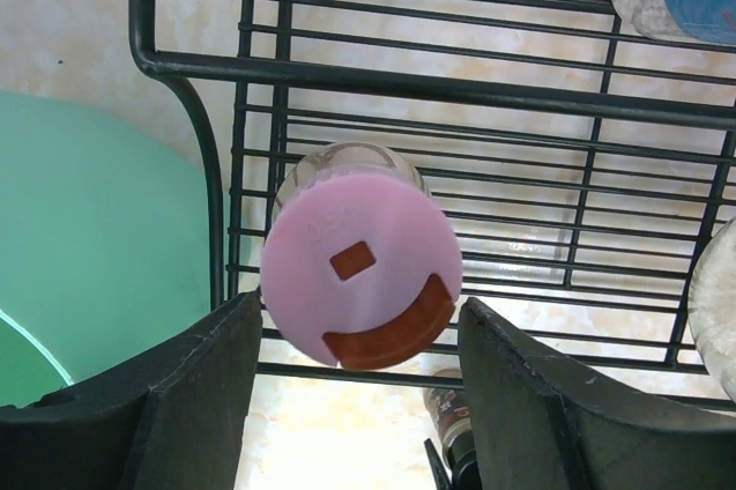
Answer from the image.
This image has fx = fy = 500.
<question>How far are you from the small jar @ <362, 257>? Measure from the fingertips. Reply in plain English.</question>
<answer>Measured at the fingertips, my distance to the small jar @ <362, 257> is 3.8 centimeters.</answer>
